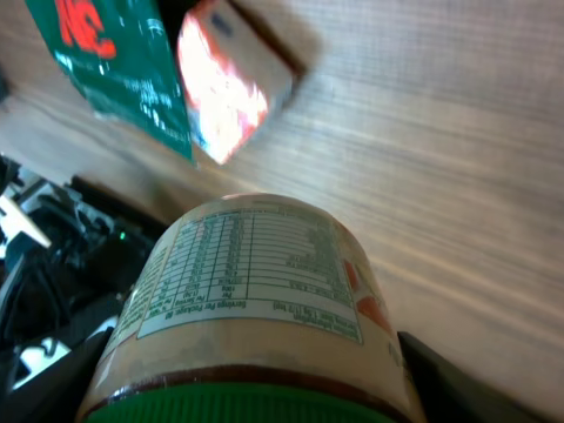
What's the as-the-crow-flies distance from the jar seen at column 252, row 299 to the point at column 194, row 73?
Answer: 5.7in
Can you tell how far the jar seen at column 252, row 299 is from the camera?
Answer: 2.8in
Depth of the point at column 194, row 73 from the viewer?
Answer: 7.2in
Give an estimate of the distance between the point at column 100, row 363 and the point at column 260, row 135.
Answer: 6.9in
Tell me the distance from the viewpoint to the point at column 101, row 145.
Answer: 14.6in
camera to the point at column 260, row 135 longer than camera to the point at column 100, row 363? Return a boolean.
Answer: true
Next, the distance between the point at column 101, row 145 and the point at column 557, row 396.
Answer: 16.5in
